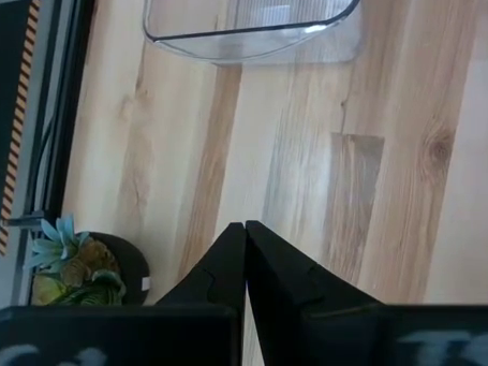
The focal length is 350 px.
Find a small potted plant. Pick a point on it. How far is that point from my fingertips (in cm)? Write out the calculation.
Where the fingertips would meet: pixel (242, 236), depth ≈ 11.0 cm
Small potted plant: pixel (91, 267), depth ≈ 29.2 cm
Ahead = object depth - fingertip depth = 29.2 - 11.0 = 18.2 cm
Right of the fingertips ≈ -11.0 cm
Down from the fingertips ≈ 5.8 cm
Total distance = sqrt(ahead^2 + right^2 + down^2) = sqrt(18.2^2 + (-11.0)^2 + 5.8^2) = 22.0 cm
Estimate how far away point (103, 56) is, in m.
0.426
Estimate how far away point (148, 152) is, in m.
0.382
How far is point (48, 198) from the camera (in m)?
0.439
